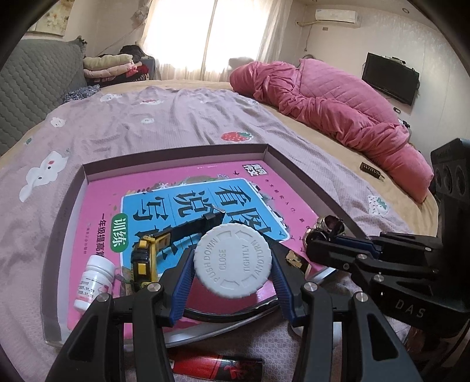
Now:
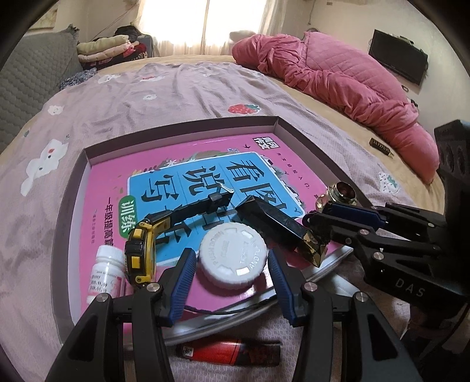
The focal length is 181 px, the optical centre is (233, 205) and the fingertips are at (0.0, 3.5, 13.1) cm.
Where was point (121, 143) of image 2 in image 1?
[117, 163]
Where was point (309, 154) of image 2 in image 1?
[297, 180]
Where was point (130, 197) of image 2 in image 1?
[123, 215]
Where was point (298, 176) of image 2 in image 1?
[284, 201]
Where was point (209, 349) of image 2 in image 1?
[190, 362]
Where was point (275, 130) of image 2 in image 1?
[264, 157]
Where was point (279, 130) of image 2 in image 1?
[269, 158]
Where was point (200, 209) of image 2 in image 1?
[195, 228]
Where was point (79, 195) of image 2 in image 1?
[74, 208]
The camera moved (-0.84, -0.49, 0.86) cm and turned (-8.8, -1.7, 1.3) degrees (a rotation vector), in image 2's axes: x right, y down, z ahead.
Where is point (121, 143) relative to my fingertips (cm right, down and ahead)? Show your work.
Match in image 1: (117, 163)
Lens distortion: too large to triangulate
Estimated depth: about 19.4 cm
Right of the camera: about -14.8 cm
Down from the camera: about -8.2 cm
From the fingertips = (right, down, depth) - fingertips = (-14.8, -8.2, 19.4) - (0.0, 3.5, 13.1) = (-14.8, -11.7, 6.3) cm
Between the fingers? no
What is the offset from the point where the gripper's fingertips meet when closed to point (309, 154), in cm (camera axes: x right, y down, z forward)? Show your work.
Match in image 1: (297, 180)
Lens distortion: small
With the camera's turn undone = (297, 180) rotated by (8.8, 1.7, -1.3) degrees = (305, 149)
Parallax in y = 149 - 154 = -5 px, too small to triangulate
Estimated depth: about 23.2 cm
Right of the camera: about 10.7 cm
Down from the camera: about -7.3 cm
From the fingertips = (right, down, depth) - fingertips = (10.7, -7.3, 23.2) - (0.0, 3.5, 13.1) = (10.7, -10.8, 10.1) cm
Between the fingers? no
